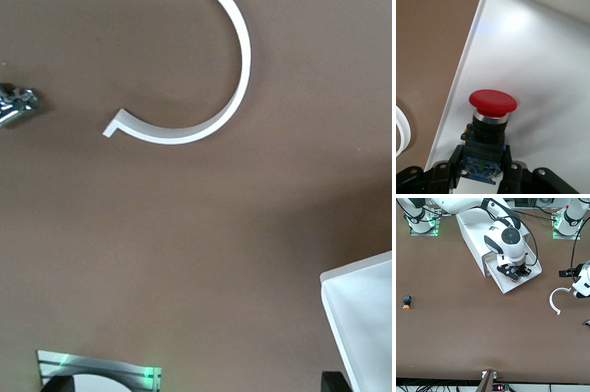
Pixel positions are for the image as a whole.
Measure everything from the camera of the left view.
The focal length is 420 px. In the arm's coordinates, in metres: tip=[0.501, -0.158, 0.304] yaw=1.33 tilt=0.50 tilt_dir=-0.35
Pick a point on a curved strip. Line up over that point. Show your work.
Curved strip: pixel (239, 84)
Going straight down, the gripper lands at: (232, 117)
Error right in the picture ≈ 0.007 m
Error up in the picture ≈ 0.037 m
Picture right, in the arm's axes = (cos(yaw), sin(yaw)) = (cos(1.33), sin(1.33)) = (0.238, 0.971)
Picture up, in the arm's axes = (-sin(yaw), cos(yaw)) = (-0.971, 0.238)
Move = error right · picture right + error up · picture up = 0.007 · (0.238, 0.971) + 0.037 · (-0.971, 0.238) = (-0.034, 0.016) m
Target = tip + move = (0.501, -0.158) + (-0.034, 0.016) = (0.467, -0.142) m
Distance to move = √((-0.034)² + 0.016²) = 0.038 m
Lined up to begin with (within 0.02 m)? 0.038 ≥ 0.02, so no
